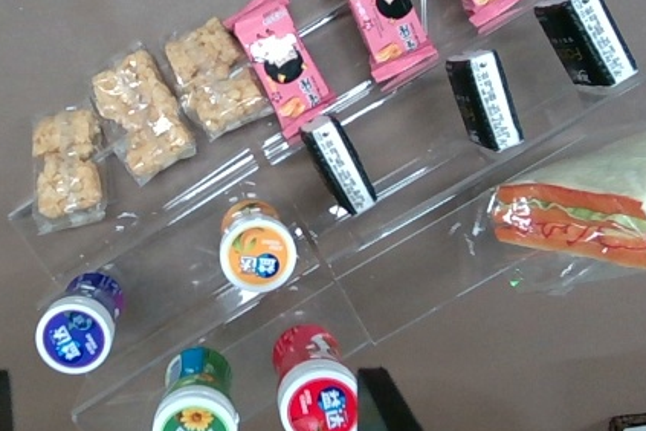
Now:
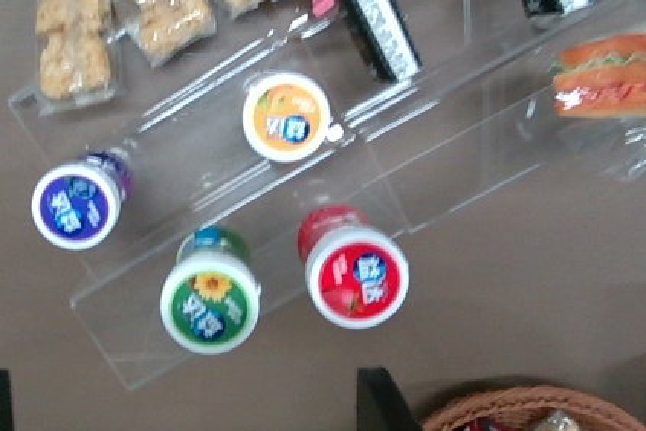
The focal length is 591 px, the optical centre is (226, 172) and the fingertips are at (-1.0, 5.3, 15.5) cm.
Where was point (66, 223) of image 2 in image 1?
[67, 352]
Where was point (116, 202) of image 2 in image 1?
[111, 329]
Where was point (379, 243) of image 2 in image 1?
[339, 378]
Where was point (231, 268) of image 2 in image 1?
[212, 402]
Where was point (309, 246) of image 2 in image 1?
[281, 371]
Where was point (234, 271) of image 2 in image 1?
[215, 405]
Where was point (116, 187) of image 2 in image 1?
[110, 314]
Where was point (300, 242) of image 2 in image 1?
[274, 358]
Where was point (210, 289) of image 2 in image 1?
[194, 421]
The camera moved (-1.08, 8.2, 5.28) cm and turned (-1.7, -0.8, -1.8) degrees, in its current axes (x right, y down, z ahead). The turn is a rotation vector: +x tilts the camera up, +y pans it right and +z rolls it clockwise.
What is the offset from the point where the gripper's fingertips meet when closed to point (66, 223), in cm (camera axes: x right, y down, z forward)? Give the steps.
Same point in image 1: (67, 352)
Lens distortion: small
With the camera's turn undone = (67, 352) rotated by (1.7, 0.8, 1.8) degrees = (72, 328)
Parallax in y = 328 - 223 = 105 px
Pixels from centre = 328 - 172 = 156 px
Depth = (focal length × move down - pixels from centre × move ahead) / parallax = (591 × 8.2 - 156 × 5.28) / 105 = (4846.2 - 823.68) / 105 = 4022.52 / 105 = 38.3 cm
Right of the camera = (x - centre x) × depth / focal length = (66 - 226) × 38.3 / 591 = -10.4 cm
Down from the camera = (y - centre y) × depth / focal length = (223 - 172) × 38.3 / 591 = 3.3 cm
Offset = (right, down, depth) - fingertips = (-10.4, 3.3, 38.3) - (-1.0, 5.3, 15.5) = (-9.4, -2.0, 22.8) cm
Between the fingers? no
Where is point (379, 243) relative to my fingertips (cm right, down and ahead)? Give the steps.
Same point in image 1: (339, 378)
Lens distortion: small
With the camera's turn undone = (339, 378) rotated by (1.7, 0.8, 1.8) degrees = (340, 363)
Parallax in y = 363 - 243 = 120 px
Pixels from centre = 363 - 172 = 191 px
Depth = (focal length × move down - pixels from centre × move ahead) / parallax = (591 × 8.2 - 191 × 5.28) / 120 = (4846.2 - 1008.48) / 120 = 3837.72 / 120 = 32.0 cm
Right of the camera = (x - centre x) × depth / focal length = (379 - 226) × 32.0 / 591 = 8.3 cm
Down from the camera = (y - centre y) × depth / focal length = (243 - 172) × 32.0 / 591 = 3.8 cm
Offset = (right, down, depth) - fingertips = (8.3, 3.8, 32.0) - (-1.0, 5.3, 15.5) = (9.3, -1.5, 16.5) cm
Between the fingers? no
